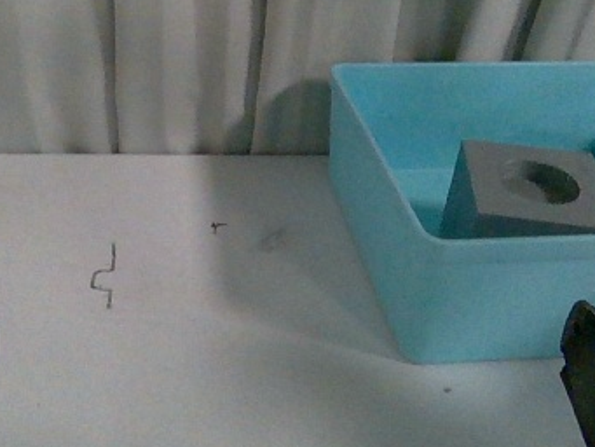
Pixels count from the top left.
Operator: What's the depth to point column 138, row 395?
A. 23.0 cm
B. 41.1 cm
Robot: B
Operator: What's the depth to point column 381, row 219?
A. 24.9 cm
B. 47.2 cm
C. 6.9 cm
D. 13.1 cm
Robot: B
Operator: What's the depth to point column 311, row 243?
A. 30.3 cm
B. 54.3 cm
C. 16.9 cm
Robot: B
